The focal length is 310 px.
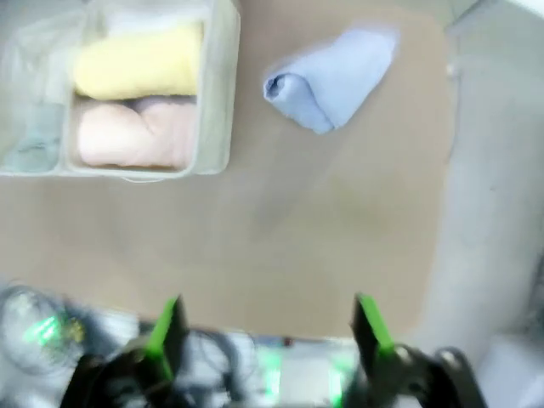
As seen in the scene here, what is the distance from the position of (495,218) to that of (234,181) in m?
1.51

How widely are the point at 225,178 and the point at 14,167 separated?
332 millimetres

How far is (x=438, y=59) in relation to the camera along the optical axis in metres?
0.42

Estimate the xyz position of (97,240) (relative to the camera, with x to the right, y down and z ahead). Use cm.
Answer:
(-33.6, 5.8, 52.5)

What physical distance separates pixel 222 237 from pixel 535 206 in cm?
176.9

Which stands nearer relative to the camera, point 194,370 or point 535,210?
point 194,370

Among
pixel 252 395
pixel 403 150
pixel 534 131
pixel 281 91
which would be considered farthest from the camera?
pixel 534 131

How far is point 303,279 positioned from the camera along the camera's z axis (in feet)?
1.65

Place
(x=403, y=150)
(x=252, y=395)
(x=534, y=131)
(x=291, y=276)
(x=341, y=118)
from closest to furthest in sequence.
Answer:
(x=341, y=118), (x=403, y=150), (x=291, y=276), (x=252, y=395), (x=534, y=131)

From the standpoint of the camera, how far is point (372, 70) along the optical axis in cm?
37.6

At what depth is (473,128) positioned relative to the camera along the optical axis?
1280 millimetres

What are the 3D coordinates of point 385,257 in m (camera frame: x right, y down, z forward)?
(0.189, 0.078, 0.487)

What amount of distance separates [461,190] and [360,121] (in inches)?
46.76

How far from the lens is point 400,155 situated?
459 millimetres

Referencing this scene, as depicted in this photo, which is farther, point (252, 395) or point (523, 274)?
point (523, 274)

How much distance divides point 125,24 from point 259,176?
1.099ft

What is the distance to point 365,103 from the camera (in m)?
0.45

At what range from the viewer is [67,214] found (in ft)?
1.71

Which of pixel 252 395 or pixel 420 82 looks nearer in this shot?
pixel 420 82

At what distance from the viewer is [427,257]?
48.2 centimetres

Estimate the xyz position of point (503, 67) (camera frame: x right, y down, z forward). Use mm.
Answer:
(1270, -785, 1215)

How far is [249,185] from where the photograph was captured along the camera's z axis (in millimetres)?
486

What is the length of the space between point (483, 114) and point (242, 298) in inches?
59.03
